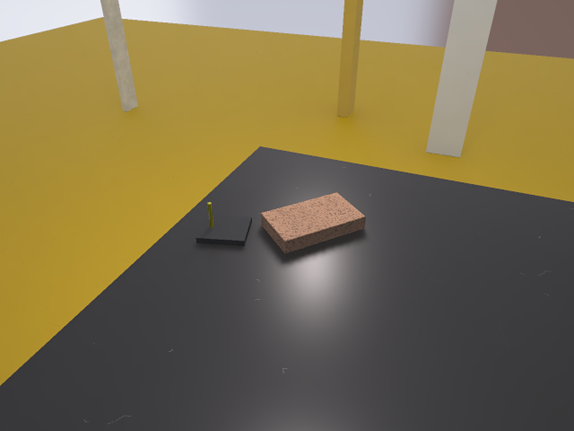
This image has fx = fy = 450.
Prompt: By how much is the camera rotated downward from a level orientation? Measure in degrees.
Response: 33

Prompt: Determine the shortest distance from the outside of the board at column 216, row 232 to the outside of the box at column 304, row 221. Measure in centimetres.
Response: 1.5

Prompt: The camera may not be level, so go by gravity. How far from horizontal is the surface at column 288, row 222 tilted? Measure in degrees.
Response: 0

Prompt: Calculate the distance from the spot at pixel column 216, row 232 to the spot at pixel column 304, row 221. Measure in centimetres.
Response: 12.4

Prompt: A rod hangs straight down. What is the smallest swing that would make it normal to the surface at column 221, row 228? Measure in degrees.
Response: 0

